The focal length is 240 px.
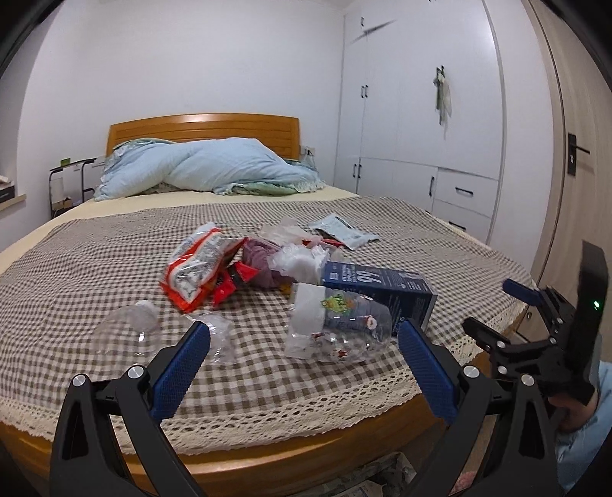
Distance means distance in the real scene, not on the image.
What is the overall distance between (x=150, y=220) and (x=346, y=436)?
75.8 cm

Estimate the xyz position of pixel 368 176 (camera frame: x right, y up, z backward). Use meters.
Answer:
(0.545, 0.666, -1.818)

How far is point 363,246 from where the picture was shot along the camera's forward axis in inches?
20.55

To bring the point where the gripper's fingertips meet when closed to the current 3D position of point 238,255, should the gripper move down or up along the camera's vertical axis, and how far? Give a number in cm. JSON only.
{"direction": "up", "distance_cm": 3.7}

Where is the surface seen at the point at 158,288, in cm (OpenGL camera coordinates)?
(-20.0, -4.4, -28.1)

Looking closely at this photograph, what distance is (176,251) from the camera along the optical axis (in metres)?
0.276

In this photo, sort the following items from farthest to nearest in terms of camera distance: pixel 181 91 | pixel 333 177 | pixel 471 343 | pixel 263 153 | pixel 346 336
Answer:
1. pixel 333 177
2. pixel 181 91
3. pixel 263 153
4. pixel 471 343
5. pixel 346 336

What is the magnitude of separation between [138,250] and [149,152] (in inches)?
50.78

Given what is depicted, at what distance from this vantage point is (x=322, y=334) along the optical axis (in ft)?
0.590

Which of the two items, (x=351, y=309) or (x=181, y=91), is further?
(x=181, y=91)

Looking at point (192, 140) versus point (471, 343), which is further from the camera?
point (192, 140)

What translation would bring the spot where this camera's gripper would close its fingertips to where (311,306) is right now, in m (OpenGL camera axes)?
(0.007, -0.004, -0.054)

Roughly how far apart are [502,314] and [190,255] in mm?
490

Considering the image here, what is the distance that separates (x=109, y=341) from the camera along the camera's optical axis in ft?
0.563

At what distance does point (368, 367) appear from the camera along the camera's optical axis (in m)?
0.198

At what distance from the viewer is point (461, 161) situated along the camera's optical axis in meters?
1.009

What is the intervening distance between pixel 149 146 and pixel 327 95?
1.722 metres

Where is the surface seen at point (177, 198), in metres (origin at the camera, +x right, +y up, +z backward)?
(-0.634, 0.299, -1.047)

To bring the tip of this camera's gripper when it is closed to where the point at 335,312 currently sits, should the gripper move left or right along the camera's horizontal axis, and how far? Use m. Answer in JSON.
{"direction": "right", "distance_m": 0.027}

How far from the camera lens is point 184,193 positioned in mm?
1180

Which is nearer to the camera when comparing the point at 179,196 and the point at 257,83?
the point at 179,196

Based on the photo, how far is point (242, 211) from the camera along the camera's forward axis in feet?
2.489

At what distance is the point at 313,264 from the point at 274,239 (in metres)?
0.117

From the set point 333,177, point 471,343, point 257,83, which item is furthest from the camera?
point 333,177

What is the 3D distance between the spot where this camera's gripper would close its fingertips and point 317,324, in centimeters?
5.3

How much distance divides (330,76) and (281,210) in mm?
2035

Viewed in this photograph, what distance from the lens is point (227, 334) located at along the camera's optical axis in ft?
0.657
